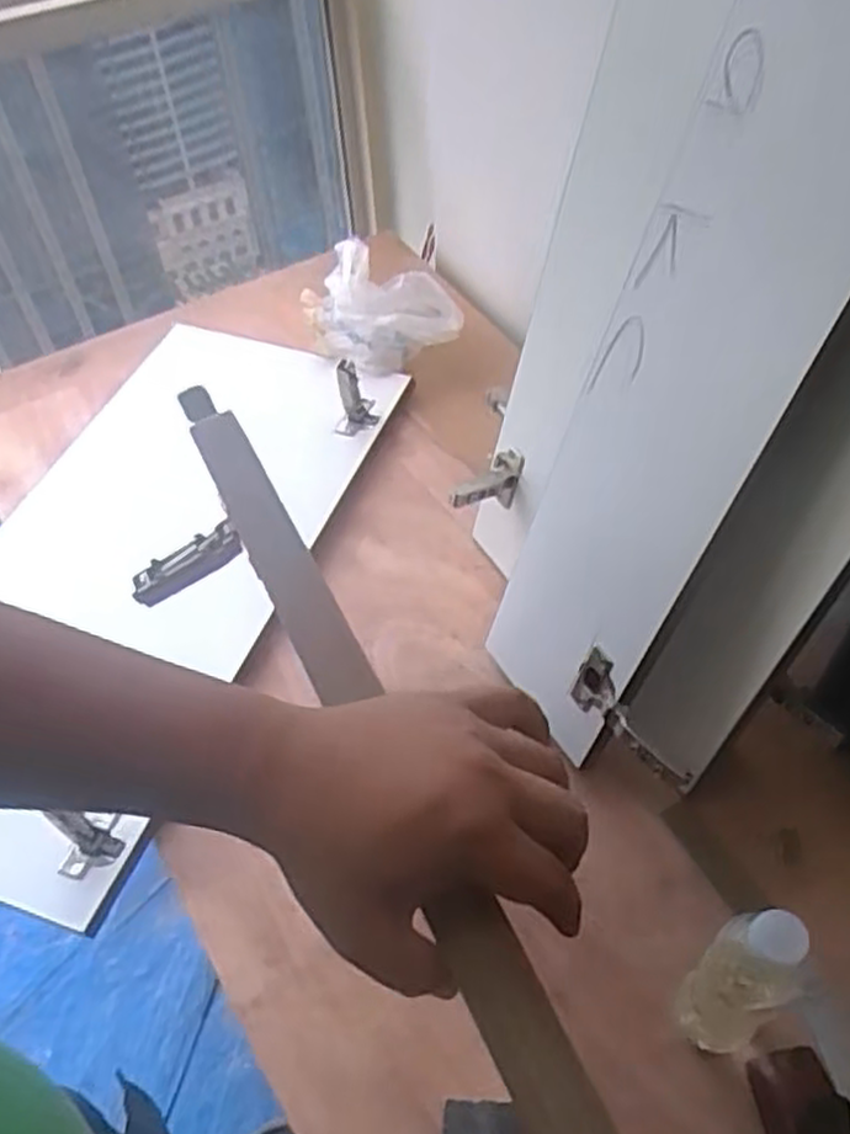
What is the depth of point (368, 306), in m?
1.044
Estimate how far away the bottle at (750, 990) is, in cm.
59.2
